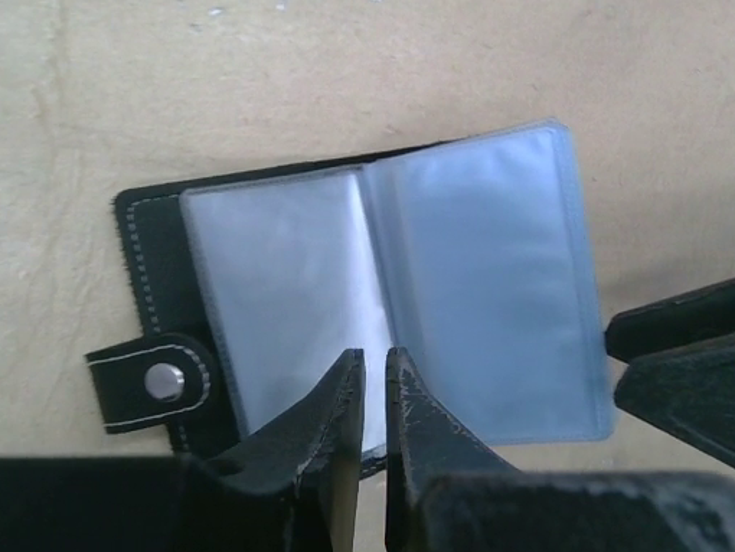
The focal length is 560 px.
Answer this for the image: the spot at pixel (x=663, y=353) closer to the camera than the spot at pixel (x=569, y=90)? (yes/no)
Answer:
yes
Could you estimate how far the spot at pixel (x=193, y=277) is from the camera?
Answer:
0.164 meters
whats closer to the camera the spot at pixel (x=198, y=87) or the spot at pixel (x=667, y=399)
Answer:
the spot at pixel (x=667, y=399)
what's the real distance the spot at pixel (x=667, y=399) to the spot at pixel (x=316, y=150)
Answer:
0.123 meters
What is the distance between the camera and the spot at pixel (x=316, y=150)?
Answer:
0.181 meters
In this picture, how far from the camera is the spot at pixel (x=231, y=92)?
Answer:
0.172 meters
